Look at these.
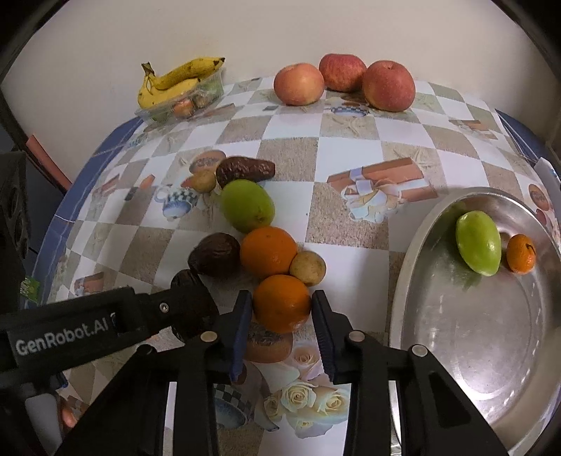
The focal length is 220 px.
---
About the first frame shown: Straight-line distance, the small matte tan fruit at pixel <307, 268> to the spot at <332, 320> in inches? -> 2 in
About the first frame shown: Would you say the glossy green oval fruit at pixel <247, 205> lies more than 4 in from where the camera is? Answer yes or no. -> Yes
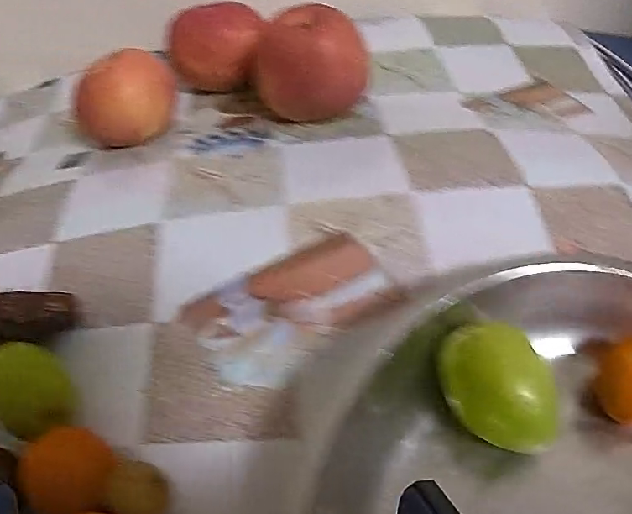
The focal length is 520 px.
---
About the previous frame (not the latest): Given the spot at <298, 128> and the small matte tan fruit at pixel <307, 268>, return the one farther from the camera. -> The spot at <298, 128>
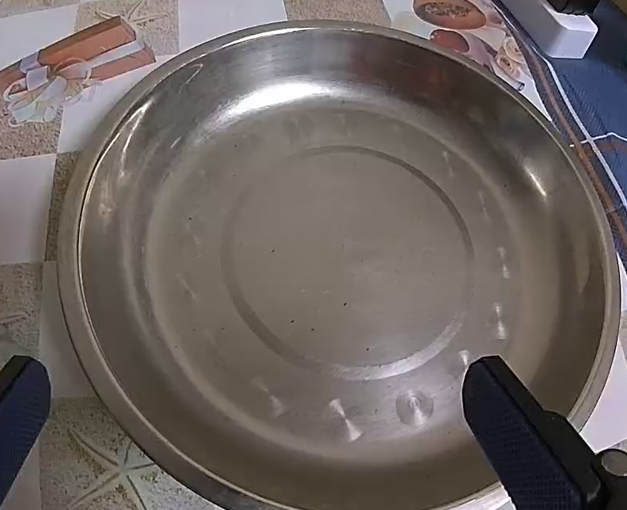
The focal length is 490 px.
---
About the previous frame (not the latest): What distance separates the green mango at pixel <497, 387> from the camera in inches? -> 7 in
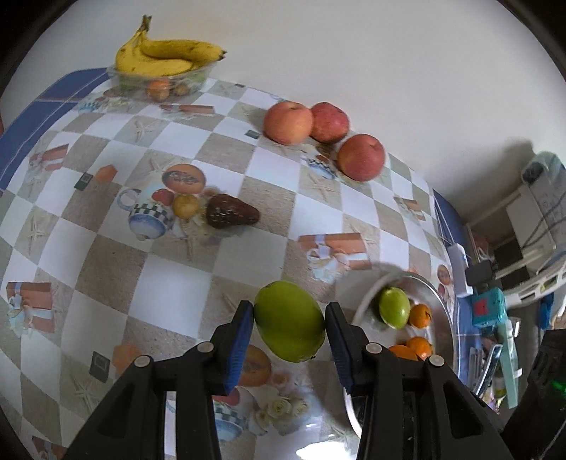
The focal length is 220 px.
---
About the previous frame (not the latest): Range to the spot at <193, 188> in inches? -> 8 in
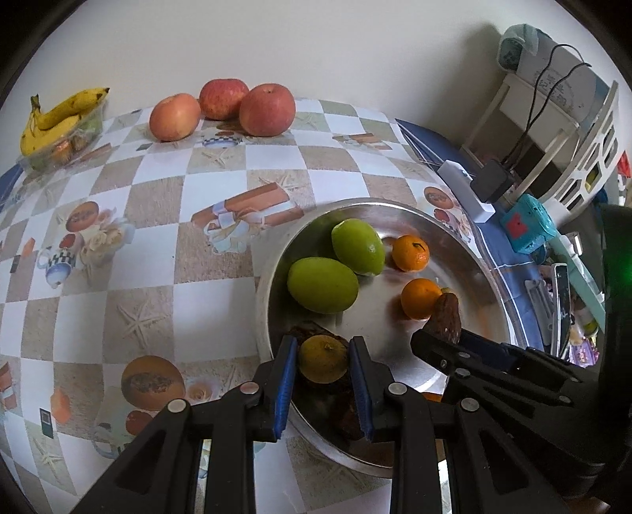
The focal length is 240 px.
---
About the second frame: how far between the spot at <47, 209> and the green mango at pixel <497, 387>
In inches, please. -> 11 in
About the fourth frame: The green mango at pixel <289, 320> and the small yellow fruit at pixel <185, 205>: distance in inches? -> 6 in
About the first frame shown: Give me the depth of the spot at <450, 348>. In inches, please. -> 4 in
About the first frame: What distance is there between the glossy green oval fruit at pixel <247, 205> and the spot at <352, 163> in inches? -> 4 in
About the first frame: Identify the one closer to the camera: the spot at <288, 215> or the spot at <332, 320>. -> The spot at <332, 320>
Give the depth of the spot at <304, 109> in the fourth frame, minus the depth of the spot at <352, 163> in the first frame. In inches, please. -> 3 in
